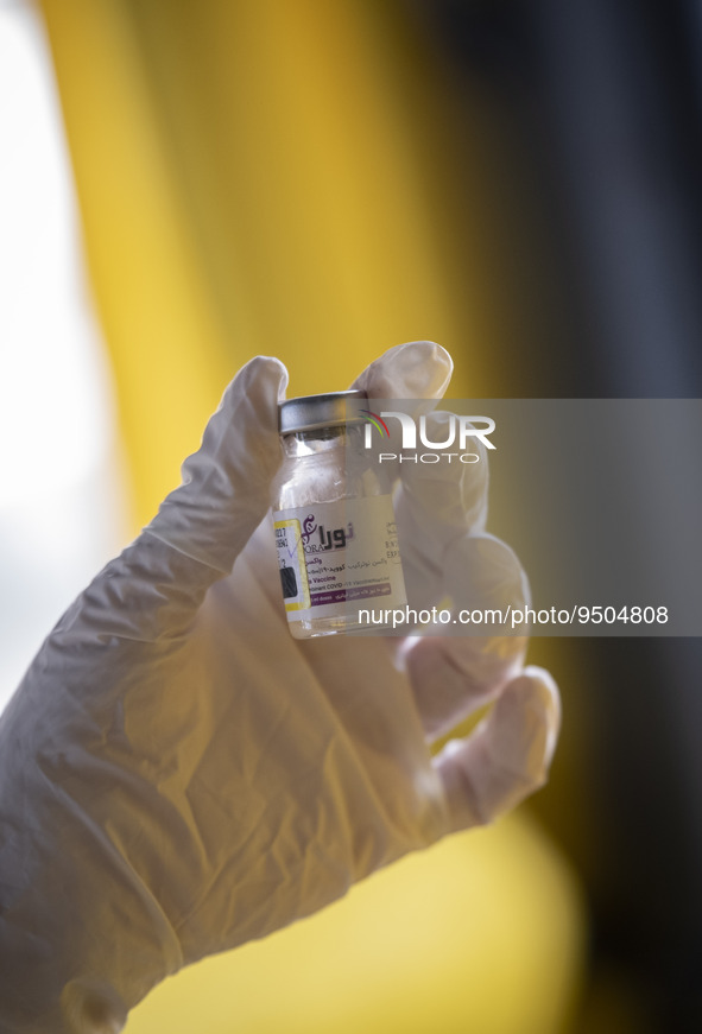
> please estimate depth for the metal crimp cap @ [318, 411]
approx. 212 mm
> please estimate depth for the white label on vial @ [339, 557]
approx. 204 mm
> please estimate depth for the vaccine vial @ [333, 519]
approx. 206 mm
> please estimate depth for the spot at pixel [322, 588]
approx. 206 mm
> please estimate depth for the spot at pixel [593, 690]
approx. 300 mm
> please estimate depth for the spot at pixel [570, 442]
approx. 287 mm
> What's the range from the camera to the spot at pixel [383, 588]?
approx. 207 mm
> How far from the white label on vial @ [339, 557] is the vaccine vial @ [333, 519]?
approx. 8 mm
